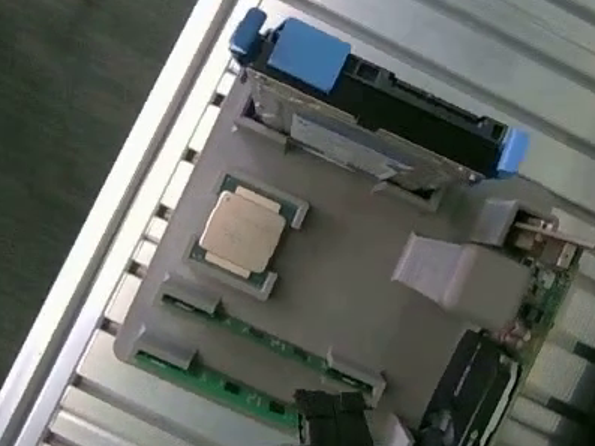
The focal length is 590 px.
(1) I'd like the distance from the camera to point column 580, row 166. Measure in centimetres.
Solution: 37.9 centimetres
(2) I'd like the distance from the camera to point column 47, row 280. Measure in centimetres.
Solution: 120.2 centimetres
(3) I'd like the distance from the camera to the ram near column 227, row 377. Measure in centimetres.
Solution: 36.9 centimetres
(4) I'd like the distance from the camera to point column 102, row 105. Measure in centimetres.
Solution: 120.5 centimetres
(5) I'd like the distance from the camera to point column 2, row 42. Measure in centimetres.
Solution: 120.4 centimetres
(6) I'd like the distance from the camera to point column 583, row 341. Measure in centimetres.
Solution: 38.3 centimetres
